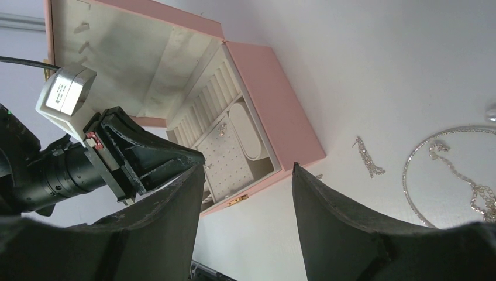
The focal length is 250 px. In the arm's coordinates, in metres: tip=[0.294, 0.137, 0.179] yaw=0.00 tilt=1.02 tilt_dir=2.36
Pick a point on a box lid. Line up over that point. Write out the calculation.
Box lid: pixel (138, 40)
Spot straight below the gripper: (376, 129)
Gap right in the image ≈ -0.217 m
Gap up in the image ≈ 0.095 m
Image right, in the arm's axes = (cos(yaw), sin(yaw)) = (cos(0.00), sin(0.00)) = (1.000, 0.000)
Image up, in the arm's axes = (-sin(yaw), cos(yaw)) = (0.000, 1.000)
Move = gap right · image right + gap up · image up = -0.217 · (1.000, 0.000) + 0.095 · (0.000, 1.000) = (-0.217, 0.095) m
Target = tip + move = (0.294, 0.137) + (-0.217, 0.095) = (0.077, 0.232) m
Distance to move = √((-0.217)² + 0.095²) = 0.237 m
Lined up already (within 0.02 m)? 0.237 ≥ 0.02, so no
